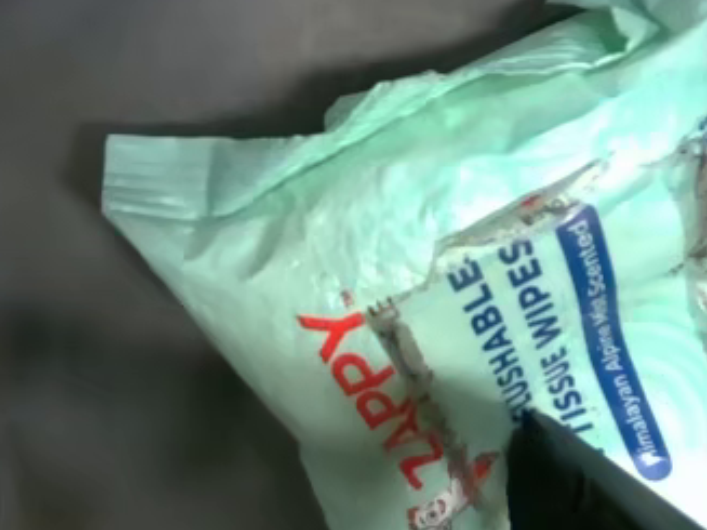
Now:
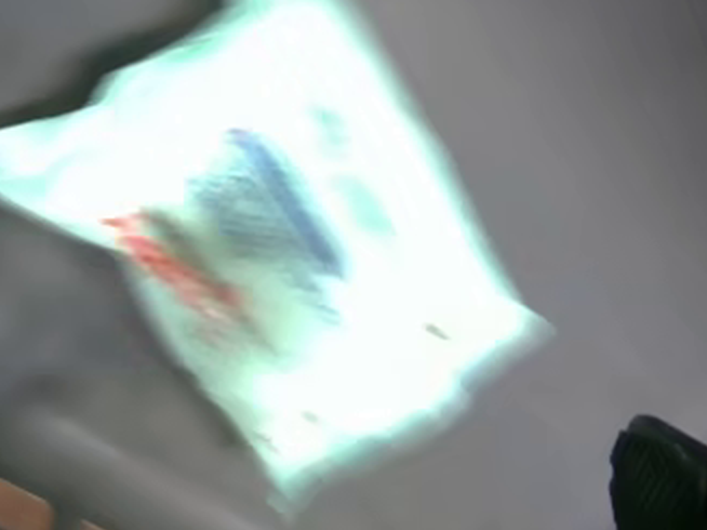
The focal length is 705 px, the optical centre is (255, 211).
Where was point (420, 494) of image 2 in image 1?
out of view
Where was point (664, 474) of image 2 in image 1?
on the gripper
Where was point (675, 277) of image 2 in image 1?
out of view
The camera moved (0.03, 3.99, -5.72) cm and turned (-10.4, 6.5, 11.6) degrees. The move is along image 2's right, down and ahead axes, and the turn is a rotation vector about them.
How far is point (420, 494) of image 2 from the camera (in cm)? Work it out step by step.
In image 1: out of view, so can't triangulate
Depth by eye ≈ 24.0 cm
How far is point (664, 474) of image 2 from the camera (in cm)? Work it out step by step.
In image 1: it moves with the camera, so can't triangulate
Depth by eye ≈ 8.2 cm
